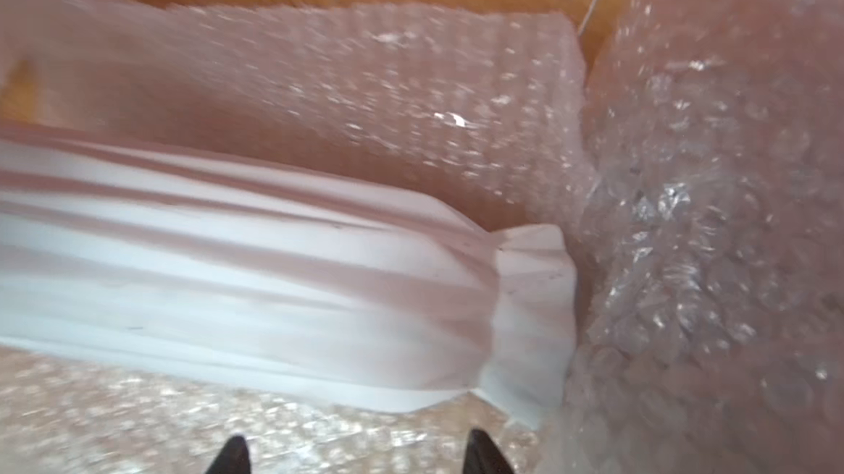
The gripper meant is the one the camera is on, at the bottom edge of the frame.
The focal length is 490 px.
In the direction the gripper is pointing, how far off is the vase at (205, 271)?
I'd say 6.9 cm.
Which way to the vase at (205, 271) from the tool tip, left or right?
left
